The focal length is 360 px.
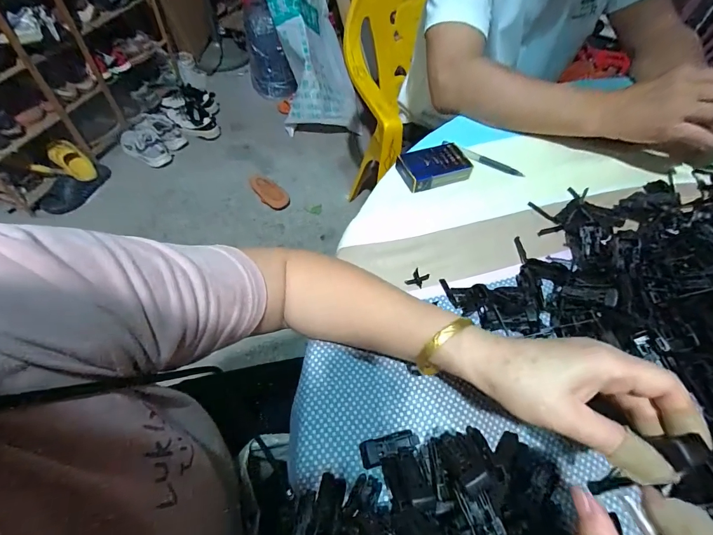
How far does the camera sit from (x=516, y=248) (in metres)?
0.431

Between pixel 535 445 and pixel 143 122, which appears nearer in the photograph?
pixel 535 445

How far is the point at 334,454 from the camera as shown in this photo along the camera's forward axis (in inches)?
11.97

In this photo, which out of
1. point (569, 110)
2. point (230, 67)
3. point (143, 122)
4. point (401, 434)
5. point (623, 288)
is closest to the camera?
point (401, 434)

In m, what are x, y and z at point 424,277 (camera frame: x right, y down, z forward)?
(0.075, 0.011, 0.399)

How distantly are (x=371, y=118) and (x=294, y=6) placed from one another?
0.610m

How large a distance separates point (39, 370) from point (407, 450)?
248 mm

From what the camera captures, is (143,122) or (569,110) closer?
(569,110)

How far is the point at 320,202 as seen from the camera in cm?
156.0

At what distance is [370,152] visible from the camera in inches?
51.75

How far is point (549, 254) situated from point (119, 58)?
2.048 m

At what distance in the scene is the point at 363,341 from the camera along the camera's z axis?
31.7 cm

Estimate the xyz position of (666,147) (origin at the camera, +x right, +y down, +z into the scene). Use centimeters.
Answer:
(46.8, -18.1, 54.7)

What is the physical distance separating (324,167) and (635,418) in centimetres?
146.6

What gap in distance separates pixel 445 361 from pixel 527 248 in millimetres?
241

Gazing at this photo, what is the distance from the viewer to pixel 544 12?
70.8 centimetres

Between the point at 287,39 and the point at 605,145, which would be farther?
the point at 287,39

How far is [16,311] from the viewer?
168 millimetres

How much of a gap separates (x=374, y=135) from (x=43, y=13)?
50.40 inches

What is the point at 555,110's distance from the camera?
52.8 cm

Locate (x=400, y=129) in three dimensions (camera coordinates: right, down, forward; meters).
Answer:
(0.119, -0.371, 0.977)

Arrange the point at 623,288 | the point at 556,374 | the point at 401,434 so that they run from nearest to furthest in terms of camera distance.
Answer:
1. the point at 556,374
2. the point at 401,434
3. the point at 623,288

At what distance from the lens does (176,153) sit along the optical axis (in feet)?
5.771
